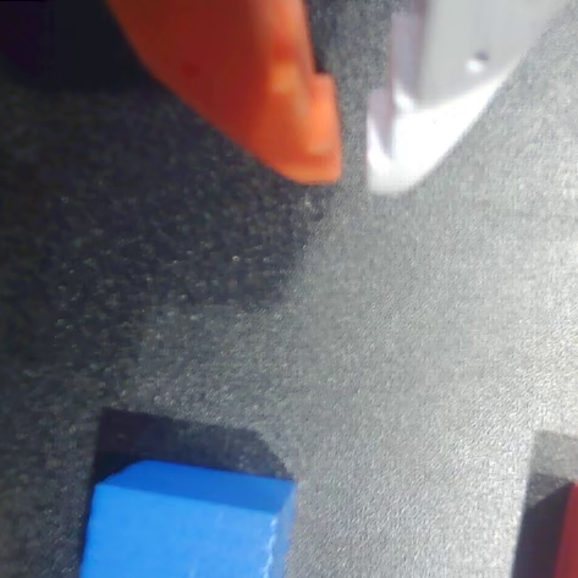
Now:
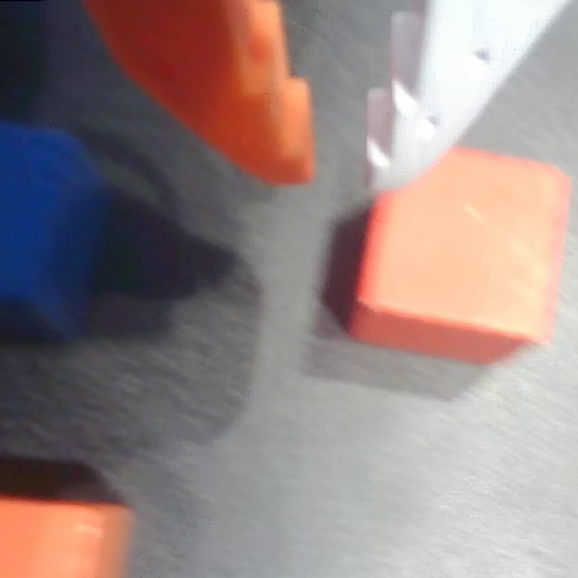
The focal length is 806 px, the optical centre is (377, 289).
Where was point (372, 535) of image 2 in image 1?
out of view
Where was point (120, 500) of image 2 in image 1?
out of view
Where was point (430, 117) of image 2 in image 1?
moved
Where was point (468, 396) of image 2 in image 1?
out of view
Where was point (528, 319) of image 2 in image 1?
out of view
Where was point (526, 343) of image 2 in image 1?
out of view
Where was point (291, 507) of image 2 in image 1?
out of view
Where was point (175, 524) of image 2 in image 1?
out of view
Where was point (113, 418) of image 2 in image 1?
out of view
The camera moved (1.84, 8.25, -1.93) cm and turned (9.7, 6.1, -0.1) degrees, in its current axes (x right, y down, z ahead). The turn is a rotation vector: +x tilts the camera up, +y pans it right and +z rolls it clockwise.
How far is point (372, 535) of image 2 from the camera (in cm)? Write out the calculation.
Same point in image 1: out of view, so can't triangulate
Depth ≈ 14.5 cm
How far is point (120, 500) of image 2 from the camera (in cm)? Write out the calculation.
Same point in image 1: out of view, so can't triangulate
Depth ≈ 14.2 cm
